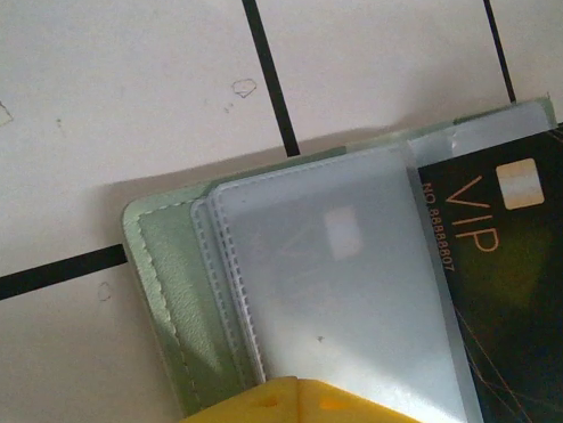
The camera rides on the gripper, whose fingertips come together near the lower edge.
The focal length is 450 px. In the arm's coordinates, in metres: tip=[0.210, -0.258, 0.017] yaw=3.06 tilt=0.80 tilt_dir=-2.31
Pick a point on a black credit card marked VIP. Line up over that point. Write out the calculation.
Black credit card marked VIP: at (538, 293)
Where the gripper would land: (268, 394)
Gap right in the image: about 0.049 m
Gap up in the image: about 0.022 m
Image right, in the arm's axes = (cos(yaw), sin(yaw)) = (cos(3.06), sin(3.06)) = (-0.997, 0.082)
Image up, in the arm's axes = (-sin(yaw), cos(yaw)) = (-0.082, -0.997)
Move = gap right * image right + gap up * image up = 0.049 * (-0.997, 0.082) + 0.022 * (-0.082, -0.997) = (-0.051, -0.018) m
Goal = tip + move = (0.210, -0.258) + (-0.051, -0.018) = (0.159, -0.276) m
Length of the move = sqrt((-0.051)^2 + (-0.018)^2) = 0.054 m
Lined up already (within 0.02 m)? 0.054 >= 0.02, so no
